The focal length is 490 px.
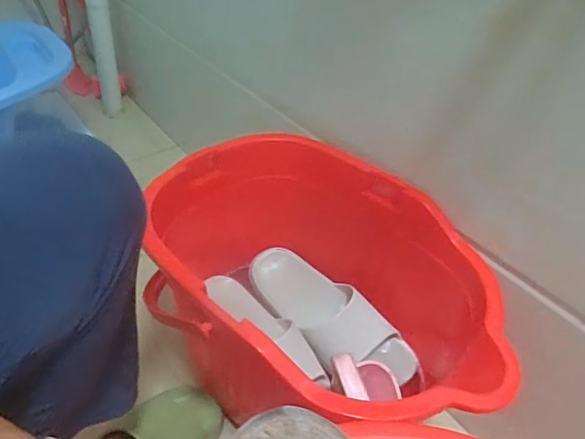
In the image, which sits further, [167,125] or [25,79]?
[167,125]

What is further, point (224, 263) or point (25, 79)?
point (25, 79)

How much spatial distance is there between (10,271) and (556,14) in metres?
0.829

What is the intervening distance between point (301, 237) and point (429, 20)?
1.108 feet

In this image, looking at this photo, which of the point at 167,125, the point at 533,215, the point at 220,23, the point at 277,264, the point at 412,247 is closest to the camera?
the point at 533,215

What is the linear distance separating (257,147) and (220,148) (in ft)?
0.168

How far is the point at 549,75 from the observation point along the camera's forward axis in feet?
1.553

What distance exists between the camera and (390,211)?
24.76 inches

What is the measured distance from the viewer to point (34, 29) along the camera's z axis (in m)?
1.081

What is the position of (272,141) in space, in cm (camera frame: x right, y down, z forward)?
(-2.8, -10.3, 64.6)

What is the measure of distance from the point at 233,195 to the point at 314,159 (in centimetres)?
13.3

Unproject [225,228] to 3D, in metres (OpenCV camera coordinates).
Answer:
(-0.102, 0.013, 0.732)

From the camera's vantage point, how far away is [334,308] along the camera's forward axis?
661 millimetres

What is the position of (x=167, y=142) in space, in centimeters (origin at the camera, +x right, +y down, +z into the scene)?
(-32.4, -20.0, 124.7)

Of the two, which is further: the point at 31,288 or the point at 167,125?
the point at 167,125

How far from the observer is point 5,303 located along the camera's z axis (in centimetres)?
78.7

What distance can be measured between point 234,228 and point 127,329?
277 millimetres

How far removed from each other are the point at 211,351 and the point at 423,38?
1.572 ft

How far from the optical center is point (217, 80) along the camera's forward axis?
3.362ft

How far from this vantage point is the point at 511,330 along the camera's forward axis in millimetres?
571

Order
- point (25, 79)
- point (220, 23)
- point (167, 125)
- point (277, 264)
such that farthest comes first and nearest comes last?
point (167, 125), point (220, 23), point (25, 79), point (277, 264)

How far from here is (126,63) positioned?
1246 mm

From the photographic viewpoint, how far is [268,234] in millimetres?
747
